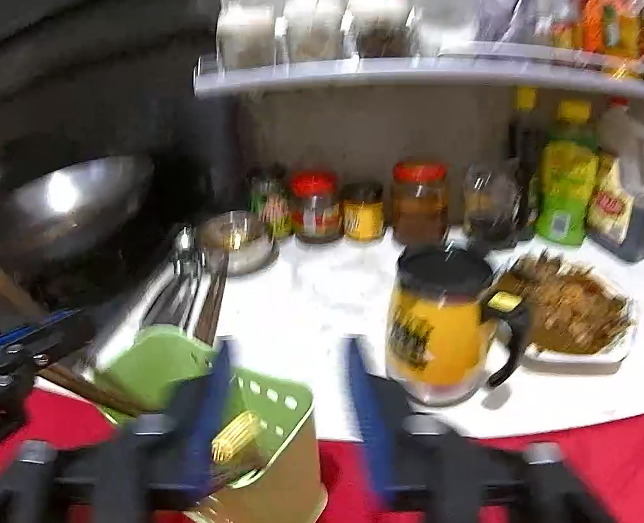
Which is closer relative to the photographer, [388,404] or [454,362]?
[388,404]

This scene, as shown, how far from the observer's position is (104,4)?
50.2cm

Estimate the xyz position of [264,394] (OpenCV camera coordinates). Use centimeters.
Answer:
(-3.7, 8.9, 25.2)

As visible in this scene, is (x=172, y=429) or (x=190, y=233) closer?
(x=172, y=429)

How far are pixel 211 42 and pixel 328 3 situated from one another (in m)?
0.225

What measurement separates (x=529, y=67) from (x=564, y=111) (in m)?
0.136

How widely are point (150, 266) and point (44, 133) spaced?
0.416 m

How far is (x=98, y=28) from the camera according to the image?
52.5cm

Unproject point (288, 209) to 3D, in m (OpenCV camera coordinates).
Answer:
(-0.054, -0.084, 0.646)

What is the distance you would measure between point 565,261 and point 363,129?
1.234ft

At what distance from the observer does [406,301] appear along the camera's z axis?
31.8cm

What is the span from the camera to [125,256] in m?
0.569

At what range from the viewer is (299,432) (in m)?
0.195

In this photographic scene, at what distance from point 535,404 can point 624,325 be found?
167 millimetres

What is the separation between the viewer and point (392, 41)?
1.493 ft

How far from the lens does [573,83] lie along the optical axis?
41.2cm

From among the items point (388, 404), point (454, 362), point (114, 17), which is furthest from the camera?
point (114, 17)

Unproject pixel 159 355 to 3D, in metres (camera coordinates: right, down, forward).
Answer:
(-0.119, 0.071, 0.271)

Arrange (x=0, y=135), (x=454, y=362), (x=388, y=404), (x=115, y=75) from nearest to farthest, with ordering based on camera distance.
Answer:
(x=388, y=404), (x=454, y=362), (x=115, y=75), (x=0, y=135)

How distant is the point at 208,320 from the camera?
499mm

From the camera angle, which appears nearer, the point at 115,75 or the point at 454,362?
the point at 454,362

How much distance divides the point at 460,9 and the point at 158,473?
0.556 m

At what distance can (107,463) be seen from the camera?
0.220ft
